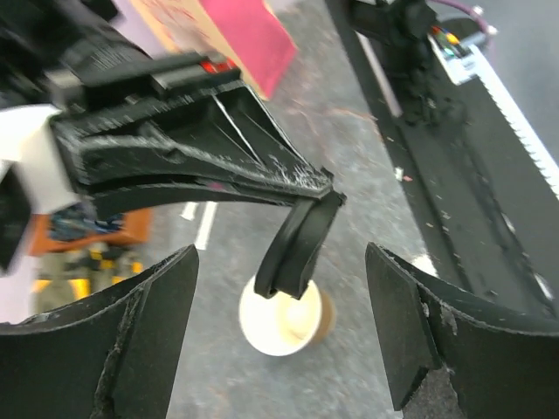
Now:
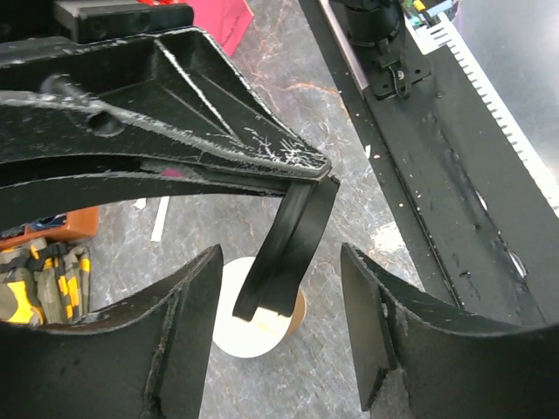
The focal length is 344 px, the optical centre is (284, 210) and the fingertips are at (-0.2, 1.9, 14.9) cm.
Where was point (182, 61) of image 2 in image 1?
[231, 106]
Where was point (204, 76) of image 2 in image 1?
[247, 115]
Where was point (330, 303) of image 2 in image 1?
[357, 314]
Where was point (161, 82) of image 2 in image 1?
[214, 121]
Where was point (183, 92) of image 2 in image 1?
[228, 130]
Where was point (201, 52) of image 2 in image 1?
[245, 99]
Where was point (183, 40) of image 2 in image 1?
[233, 92]
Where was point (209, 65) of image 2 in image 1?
[250, 107]
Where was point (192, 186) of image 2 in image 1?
[230, 196]
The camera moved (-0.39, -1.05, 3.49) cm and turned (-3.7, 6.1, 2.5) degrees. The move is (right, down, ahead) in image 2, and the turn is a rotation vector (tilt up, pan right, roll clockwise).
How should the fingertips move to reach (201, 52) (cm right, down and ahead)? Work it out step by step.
Match in image 1: (245, 99)
Lens distortion: too large to triangulate
Estimated depth ≈ 14.3 cm
Right of the camera = (x − centre x) × depth ÷ focal length = (201 − 284) × 14.3 ÷ 344 = -3.5 cm
Down from the camera = (y − centre y) × depth ÷ focal length = (52 − 210) × 14.3 ÷ 344 = -6.6 cm
From the fingertips = (right, down, depth) − fingertips = (-3.5, -6.6, 14.3) − (-0.2, 1.9, 14.9) = (-3.3, -8.5, -0.6) cm
Between the fingers? no
